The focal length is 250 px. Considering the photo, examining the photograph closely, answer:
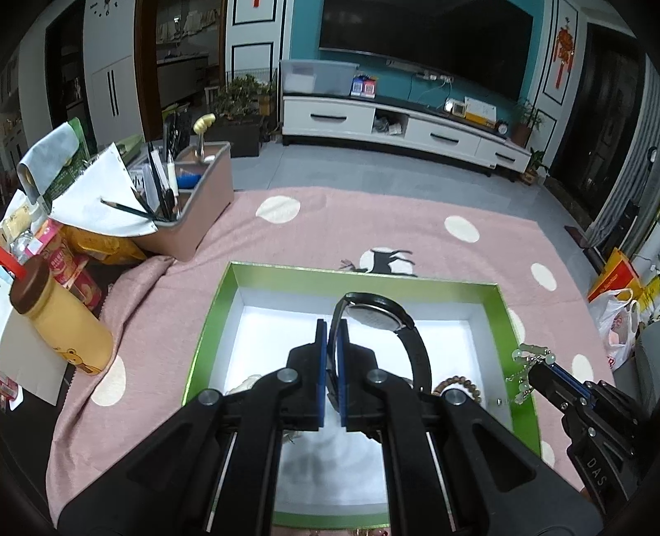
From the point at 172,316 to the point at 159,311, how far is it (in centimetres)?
2.1

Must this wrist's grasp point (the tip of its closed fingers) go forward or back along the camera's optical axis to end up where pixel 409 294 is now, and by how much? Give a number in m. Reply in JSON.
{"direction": "forward", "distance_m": 0.108}

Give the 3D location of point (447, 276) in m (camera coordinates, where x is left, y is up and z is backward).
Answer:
(-0.166, -0.022, -0.330)

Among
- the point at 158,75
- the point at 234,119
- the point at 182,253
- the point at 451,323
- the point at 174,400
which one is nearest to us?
the point at 174,400

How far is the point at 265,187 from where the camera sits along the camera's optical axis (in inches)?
49.44

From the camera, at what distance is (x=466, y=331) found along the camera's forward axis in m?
0.266

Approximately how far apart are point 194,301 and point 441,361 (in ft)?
0.946

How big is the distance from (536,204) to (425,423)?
2.373 metres

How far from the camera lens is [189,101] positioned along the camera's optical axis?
2.461m

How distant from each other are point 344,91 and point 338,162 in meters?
0.497

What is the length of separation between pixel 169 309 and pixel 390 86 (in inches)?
78.35

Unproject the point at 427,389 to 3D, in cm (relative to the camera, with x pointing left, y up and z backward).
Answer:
(-5.0, -6.6, -11.2)

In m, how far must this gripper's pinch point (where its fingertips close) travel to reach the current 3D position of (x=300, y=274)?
0.100

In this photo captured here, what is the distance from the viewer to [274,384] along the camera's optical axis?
74mm

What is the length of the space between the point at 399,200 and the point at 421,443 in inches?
16.93

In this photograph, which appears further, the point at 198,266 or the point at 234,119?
the point at 234,119

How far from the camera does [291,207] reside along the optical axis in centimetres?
39.5

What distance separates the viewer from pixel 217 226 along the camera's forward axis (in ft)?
1.166

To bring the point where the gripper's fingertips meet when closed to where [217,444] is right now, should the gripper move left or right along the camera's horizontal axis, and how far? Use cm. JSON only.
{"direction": "left", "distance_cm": 3.2}

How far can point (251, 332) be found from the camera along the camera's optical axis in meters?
0.248

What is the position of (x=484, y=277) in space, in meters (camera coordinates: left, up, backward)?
(-0.235, -0.025, -0.335)

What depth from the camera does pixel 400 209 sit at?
426mm

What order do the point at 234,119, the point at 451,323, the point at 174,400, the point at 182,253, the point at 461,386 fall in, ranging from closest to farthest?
the point at 174,400
the point at 461,386
the point at 451,323
the point at 182,253
the point at 234,119

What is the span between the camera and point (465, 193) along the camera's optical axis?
145.3 cm

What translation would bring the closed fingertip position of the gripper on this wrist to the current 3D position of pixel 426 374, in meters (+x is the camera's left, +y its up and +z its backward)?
(-0.050, -0.024, 0.016)

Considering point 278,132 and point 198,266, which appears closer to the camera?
point 198,266

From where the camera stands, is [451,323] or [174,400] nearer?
[174,400]
